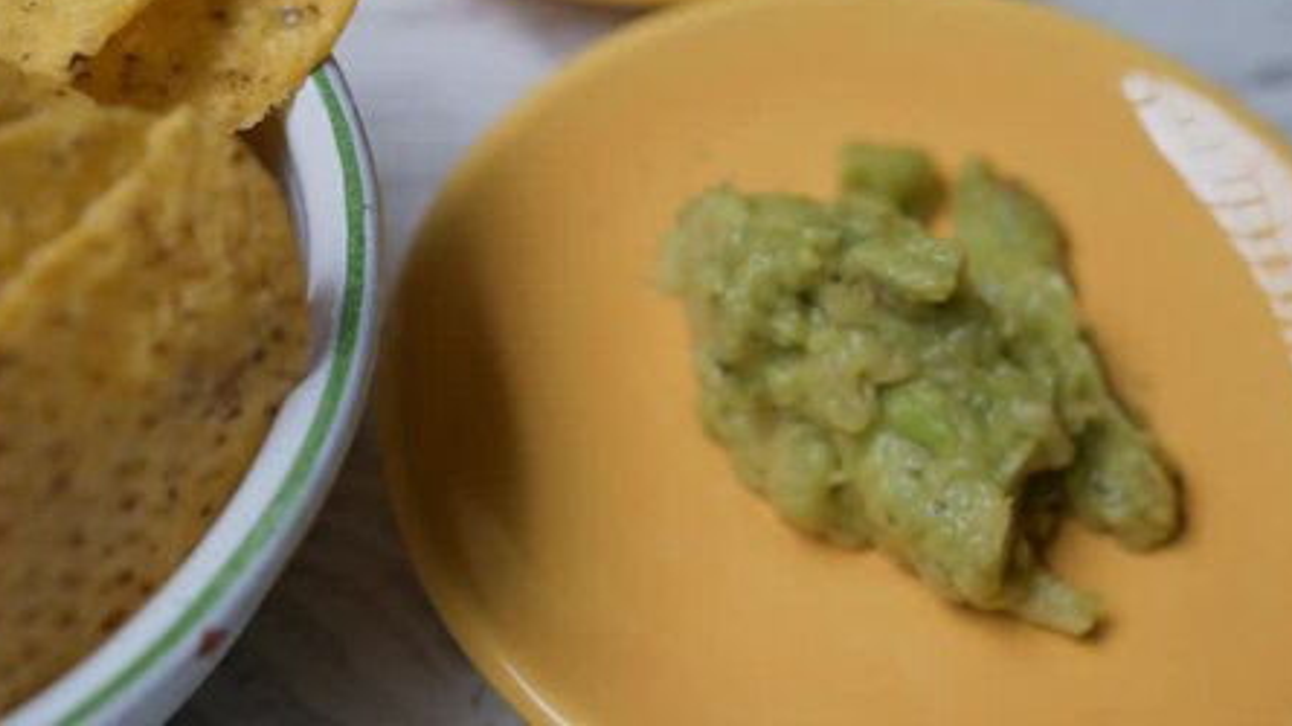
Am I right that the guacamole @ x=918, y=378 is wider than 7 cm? No.
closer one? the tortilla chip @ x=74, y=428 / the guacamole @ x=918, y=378 The tortilla chip.
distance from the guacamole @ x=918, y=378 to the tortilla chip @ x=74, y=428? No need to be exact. Roughly 11 cm.
